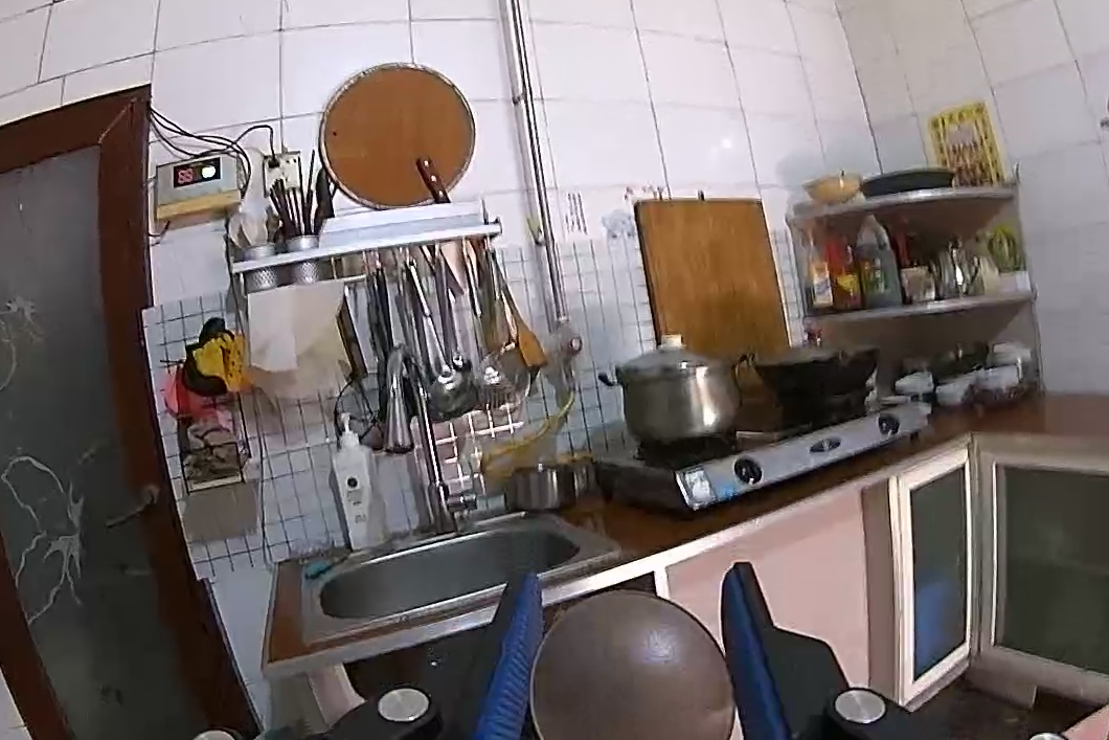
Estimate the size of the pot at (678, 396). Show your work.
Physical size ~ 24.1 cm
Edge pixels: (627, 425), (731, 365)
Size in pixels = sqrt((731 - 627)**2 + (425 - 365)**2) = 120 px
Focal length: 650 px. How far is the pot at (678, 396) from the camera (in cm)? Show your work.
Depth = focal length * physical size / size in pixels = 650 * 24.1 / 120 = 130.5 cm
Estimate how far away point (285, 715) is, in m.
1.259
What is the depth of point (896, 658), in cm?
135.2
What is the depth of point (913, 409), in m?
1.442
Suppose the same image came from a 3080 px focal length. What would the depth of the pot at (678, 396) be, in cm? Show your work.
Depth = focal length * physical size / size in pixels = 3080 * 24.1 / 120 = 618.6 cm
